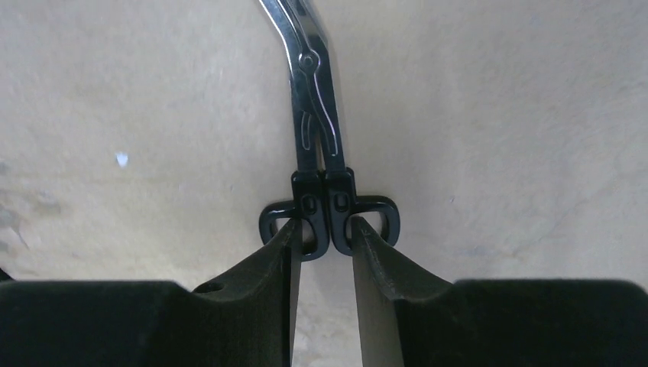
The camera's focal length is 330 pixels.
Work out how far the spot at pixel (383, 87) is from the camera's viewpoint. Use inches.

4.7

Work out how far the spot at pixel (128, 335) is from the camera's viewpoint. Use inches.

1.2

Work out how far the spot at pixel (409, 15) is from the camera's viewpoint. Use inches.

4.2

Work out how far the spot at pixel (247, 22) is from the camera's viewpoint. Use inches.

4.2

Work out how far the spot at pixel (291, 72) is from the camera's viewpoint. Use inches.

4.5

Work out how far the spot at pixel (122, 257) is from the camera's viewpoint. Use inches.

6.4

